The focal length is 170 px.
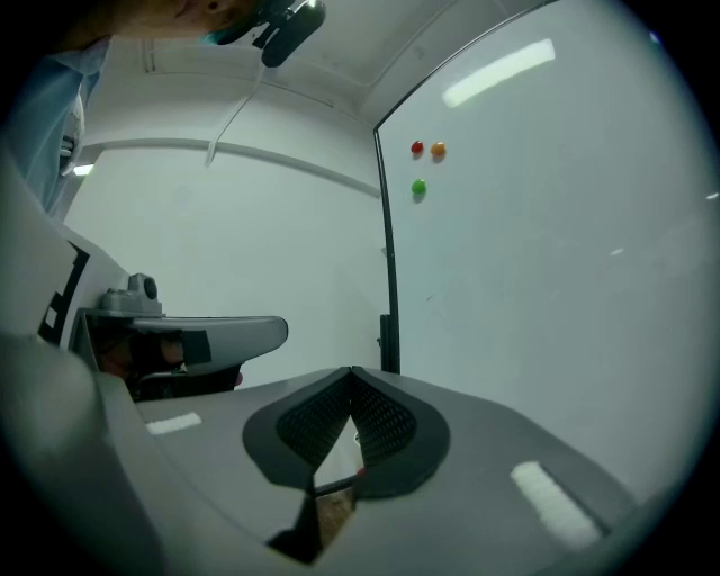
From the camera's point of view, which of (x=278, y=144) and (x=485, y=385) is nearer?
(x=485, y=385)

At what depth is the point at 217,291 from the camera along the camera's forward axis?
63.4 cm

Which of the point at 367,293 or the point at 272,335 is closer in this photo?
the point at 272,335

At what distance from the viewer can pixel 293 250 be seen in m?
0.858

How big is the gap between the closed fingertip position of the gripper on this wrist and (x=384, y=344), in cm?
21.3

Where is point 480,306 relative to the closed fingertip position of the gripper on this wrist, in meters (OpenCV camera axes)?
(0.157, -0.028, 0.078)

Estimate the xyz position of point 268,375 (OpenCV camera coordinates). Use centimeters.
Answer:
(-41.7, 40.6, 66.8)

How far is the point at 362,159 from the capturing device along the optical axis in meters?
1.221

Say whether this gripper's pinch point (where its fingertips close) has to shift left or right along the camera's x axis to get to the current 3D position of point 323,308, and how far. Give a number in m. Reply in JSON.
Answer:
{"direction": "left", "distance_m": 0.185}

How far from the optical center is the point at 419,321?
0.858 feet

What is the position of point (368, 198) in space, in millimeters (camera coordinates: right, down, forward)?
(65, -680, 1231)

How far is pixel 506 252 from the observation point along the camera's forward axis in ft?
0.530

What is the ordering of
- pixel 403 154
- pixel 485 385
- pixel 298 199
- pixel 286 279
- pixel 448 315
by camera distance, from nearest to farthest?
pixel 485 385, pixel 448 315, pixel 403 154, pixel 286 279, pixel 298 199

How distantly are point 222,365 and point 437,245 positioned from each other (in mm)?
284

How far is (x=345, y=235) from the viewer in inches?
41.33

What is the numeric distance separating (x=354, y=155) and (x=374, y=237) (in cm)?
73.6

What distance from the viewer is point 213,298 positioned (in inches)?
24.35

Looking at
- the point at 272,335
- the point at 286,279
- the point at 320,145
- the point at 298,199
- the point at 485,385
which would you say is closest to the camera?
the point at 272,335

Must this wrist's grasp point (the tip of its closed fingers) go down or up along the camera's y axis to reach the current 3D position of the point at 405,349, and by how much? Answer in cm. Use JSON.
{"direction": "down", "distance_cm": 5.6}

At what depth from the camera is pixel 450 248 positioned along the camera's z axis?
0.743 feet

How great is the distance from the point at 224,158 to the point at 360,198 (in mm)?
964

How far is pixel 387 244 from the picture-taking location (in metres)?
0.339

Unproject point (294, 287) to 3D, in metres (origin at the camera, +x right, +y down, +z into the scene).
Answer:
(-0.331, 0.007, 0.822)

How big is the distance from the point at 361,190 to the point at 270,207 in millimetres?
705

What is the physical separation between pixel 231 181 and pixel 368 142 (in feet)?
4.116

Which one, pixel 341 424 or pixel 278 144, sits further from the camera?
pixel 278 144

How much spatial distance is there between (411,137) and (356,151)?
1217 mm
